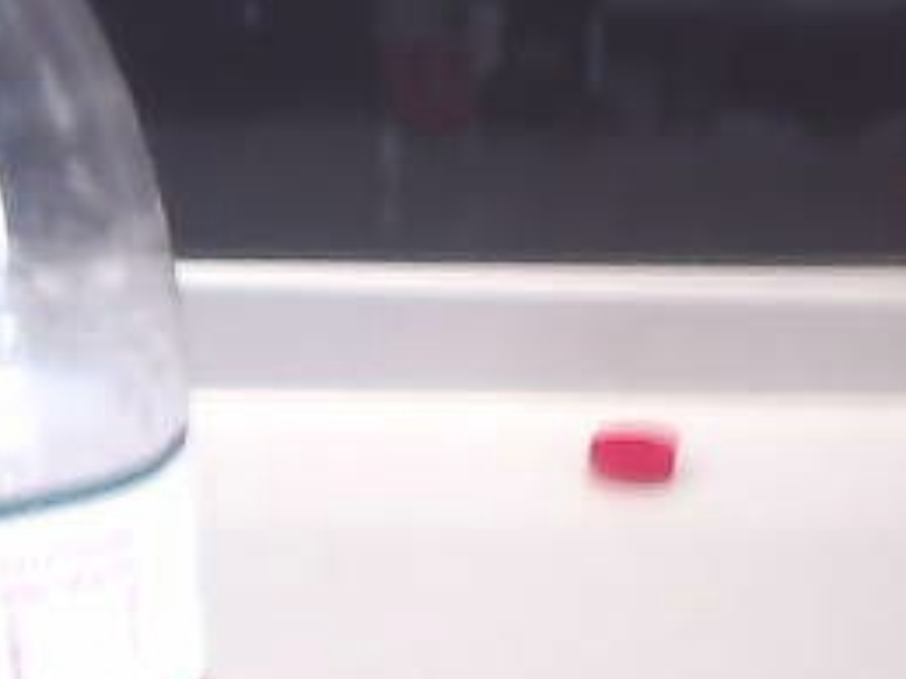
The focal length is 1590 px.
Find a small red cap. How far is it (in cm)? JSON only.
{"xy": [631, 456], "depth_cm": 58.1}
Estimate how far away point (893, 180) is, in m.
0.645
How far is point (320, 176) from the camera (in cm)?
63.9
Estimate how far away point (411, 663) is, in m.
0.442
